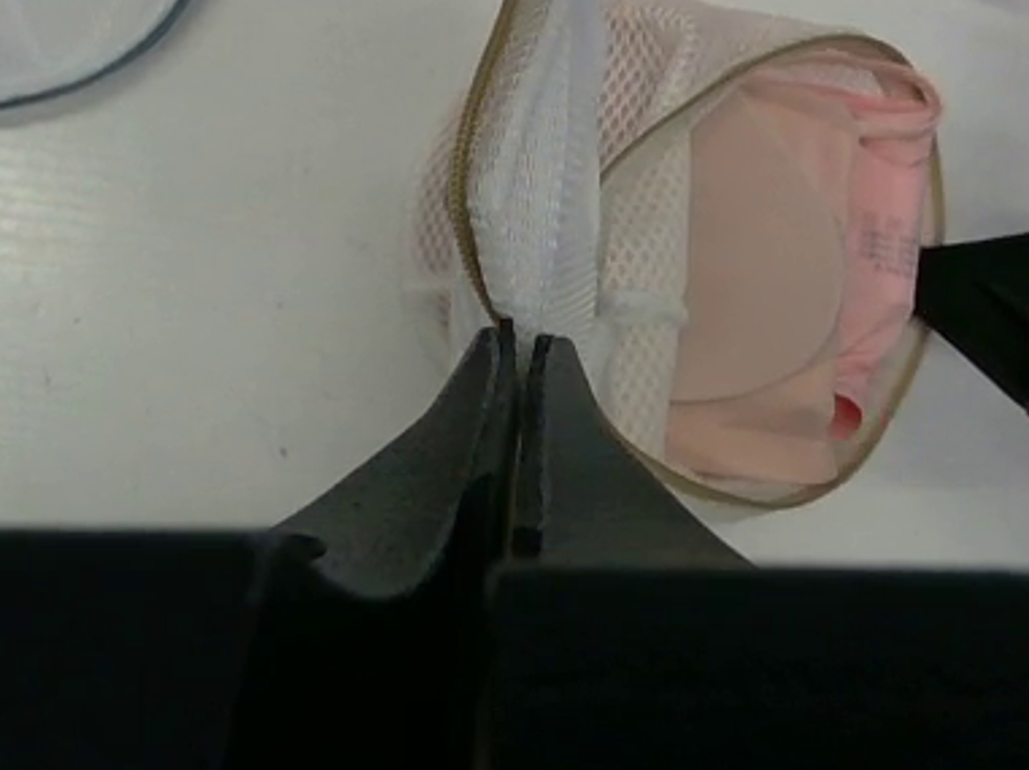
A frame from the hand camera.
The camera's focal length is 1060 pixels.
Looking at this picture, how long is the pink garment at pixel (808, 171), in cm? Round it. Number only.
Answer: 13
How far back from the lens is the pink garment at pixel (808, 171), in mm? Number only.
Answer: 336
